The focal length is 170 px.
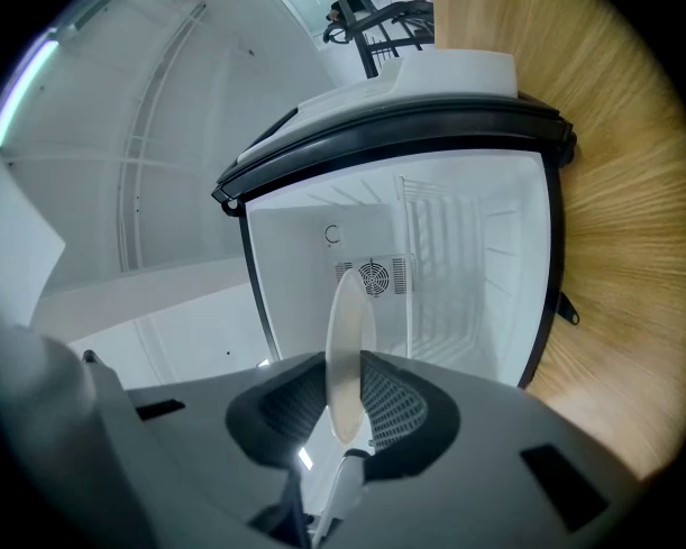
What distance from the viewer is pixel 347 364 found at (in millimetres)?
99

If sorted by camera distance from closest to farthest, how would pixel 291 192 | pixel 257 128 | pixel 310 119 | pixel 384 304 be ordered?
pixel 310 119 < pixel 291 192 < pixel 384 304 < pixel 257 128

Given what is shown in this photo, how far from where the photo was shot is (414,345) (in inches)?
16.38

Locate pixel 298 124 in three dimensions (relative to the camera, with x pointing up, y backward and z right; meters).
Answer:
(0.174, -0.153, -0.052)

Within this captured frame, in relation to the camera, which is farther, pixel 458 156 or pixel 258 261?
pixel 258 261

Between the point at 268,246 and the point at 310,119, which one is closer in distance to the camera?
the point at 310,119

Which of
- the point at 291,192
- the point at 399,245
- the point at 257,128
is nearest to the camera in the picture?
the point at 291,192

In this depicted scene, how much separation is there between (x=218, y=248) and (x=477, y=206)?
8.936 ft

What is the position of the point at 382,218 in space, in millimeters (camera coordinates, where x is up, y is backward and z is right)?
(128, -368, 89)

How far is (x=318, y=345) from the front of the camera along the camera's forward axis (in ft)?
1.31

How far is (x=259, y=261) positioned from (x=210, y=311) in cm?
260.9

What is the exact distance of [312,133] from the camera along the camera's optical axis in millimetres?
143

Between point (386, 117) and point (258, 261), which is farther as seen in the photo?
point (258, 261)

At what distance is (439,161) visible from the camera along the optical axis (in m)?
0.15

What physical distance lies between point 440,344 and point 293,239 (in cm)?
44.4

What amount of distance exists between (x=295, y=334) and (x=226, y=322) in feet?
8.79

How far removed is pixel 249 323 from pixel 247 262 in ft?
9.72

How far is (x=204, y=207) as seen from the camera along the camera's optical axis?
1.83 m

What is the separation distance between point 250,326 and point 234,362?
671 millimetres

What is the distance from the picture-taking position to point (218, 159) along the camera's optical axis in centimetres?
188.9

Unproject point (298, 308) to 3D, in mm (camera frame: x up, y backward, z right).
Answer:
(-71, -348, -95)

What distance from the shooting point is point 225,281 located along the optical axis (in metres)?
1.06

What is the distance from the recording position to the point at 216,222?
200.8 centimetres
